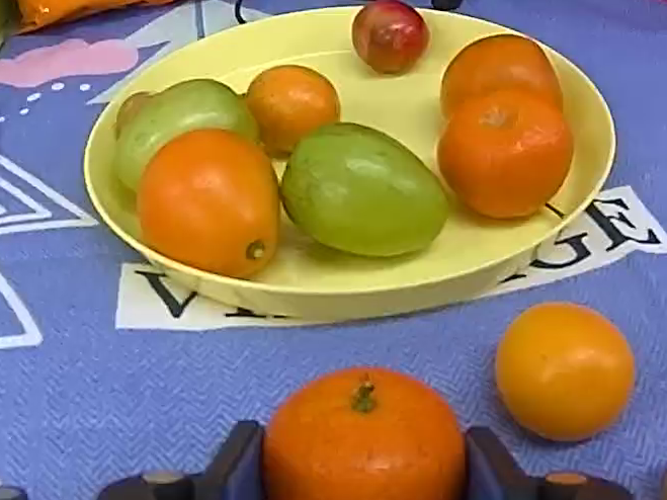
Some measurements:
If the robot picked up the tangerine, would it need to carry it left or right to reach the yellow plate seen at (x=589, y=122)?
right

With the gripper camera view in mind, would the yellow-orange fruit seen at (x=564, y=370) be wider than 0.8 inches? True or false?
true

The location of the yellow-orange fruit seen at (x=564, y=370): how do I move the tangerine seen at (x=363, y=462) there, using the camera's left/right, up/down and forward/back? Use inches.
1.7 inches right, then 0.5 inches up, then 1.1 inches forward

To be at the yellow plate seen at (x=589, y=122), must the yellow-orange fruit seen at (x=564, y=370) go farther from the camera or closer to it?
farther

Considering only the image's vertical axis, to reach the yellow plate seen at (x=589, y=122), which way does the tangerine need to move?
up

